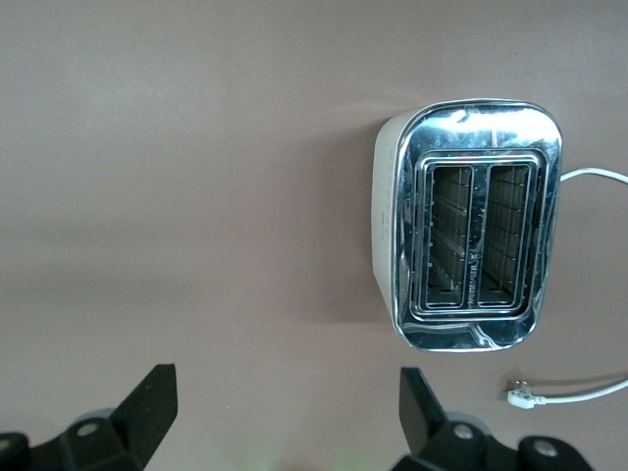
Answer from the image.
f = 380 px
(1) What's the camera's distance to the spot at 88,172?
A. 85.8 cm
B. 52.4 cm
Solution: B
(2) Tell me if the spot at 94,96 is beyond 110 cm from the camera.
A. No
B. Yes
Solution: A
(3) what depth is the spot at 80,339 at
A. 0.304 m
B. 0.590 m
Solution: B
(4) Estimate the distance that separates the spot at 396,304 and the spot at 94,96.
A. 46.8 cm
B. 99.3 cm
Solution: A
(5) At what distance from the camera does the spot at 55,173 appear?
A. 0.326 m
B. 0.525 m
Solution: B
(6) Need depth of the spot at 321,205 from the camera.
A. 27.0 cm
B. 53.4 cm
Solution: B
